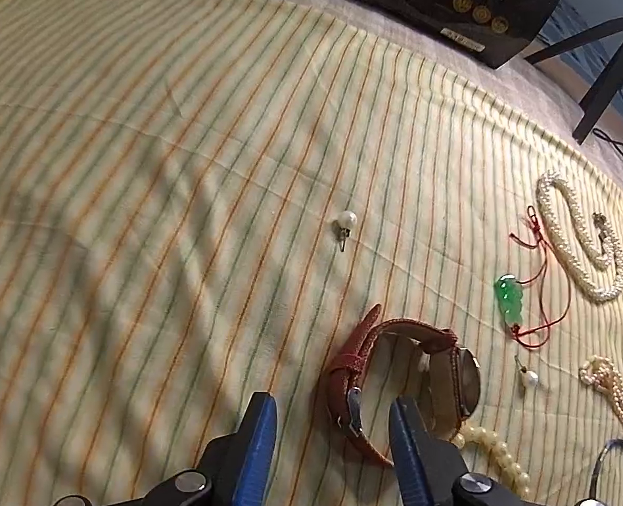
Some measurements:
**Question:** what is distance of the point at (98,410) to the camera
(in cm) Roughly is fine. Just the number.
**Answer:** 11

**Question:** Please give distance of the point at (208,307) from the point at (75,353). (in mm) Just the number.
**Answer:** 52

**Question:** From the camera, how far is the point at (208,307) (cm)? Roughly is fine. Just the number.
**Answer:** 14

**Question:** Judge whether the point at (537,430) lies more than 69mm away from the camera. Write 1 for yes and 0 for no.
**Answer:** 1

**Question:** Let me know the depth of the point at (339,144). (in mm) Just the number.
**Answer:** 204

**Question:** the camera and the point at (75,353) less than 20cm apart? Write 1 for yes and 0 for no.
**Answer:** 1

